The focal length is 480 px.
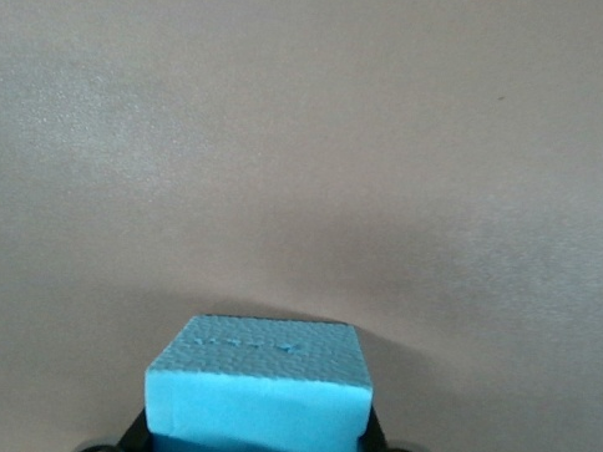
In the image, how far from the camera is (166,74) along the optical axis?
176mm

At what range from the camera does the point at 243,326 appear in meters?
0.16

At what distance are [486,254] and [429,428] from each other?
0.07 meters

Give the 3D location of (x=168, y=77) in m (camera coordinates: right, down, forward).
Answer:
(-0.048, -0.054, 0.176)

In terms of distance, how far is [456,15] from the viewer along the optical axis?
17.5 cm

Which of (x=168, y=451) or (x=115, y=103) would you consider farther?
(x=115, y=103)

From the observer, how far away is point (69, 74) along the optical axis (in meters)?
0.18

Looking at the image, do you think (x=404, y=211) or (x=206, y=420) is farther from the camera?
(x=404, y=211)

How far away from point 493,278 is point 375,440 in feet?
0.28

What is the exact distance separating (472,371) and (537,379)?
0.03 meters

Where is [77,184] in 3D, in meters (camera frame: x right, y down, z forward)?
(-0.083, -0.015, 0.178)

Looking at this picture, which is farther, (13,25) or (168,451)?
(13,25)

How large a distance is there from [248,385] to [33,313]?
110 millimetres

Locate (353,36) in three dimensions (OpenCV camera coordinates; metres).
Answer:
(0.018, -0.067, 0.175)

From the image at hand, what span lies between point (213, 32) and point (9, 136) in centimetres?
8.5

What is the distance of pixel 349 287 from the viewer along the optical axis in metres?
0.18

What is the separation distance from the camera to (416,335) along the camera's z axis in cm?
18.2

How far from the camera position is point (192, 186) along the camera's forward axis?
0.585 feet

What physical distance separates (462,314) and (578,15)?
11.4 cm

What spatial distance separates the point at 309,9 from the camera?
0.572 ft

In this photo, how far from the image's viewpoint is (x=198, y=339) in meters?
0.14
